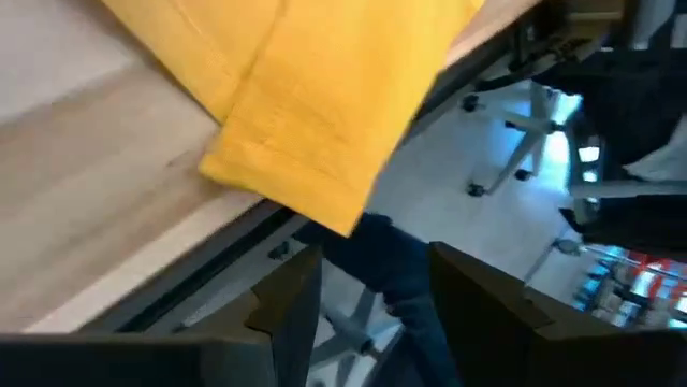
From the gripper's perspective, how far above or below its aim is the cloth at (308, 71)? A rough figure will do. Reply in plain English.
To bring the jaws onto the cloth at (308, 71) vertically in the wrist view, the gripper should travel 55 mm up.

From where this photo was taken, how far away is the cloth at (308, 71)? A rough figure will do. Reply in plain English.
The cloth at (308, 71) sits 114 mm from the camera.

Which side of the fingers is the cloth at (308, 71) on, and how far over? A rough figure will do. Reply in plain English.
For the fingers to line up with the cloth at (308, 71), the hand should shift 23 mm to the left.

